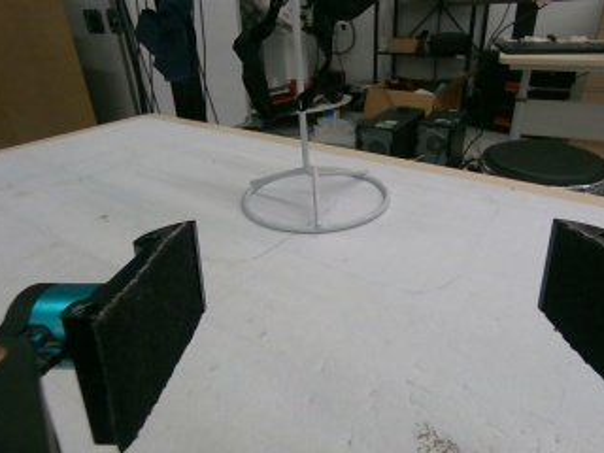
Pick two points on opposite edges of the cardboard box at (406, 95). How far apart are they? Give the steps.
Actual size ≈ 63.2 cm
Endpoints: (366, 98), (462, 93)
Size in pixels = √((462 - 366)² + (98 - 93)²) = 96 px
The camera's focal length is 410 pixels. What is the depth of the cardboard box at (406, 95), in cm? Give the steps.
Depth = focal length · actual size / size in pixels = 410 · 63.2 / 96 = 269.9 cm
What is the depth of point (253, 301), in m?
0.26
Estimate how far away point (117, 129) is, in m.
0.63
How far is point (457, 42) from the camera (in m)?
2.80
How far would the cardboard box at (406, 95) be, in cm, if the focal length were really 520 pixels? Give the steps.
Depth = focal length · actual size / size in pixels = 520 · 63.2 / 96 = 342.3 cm
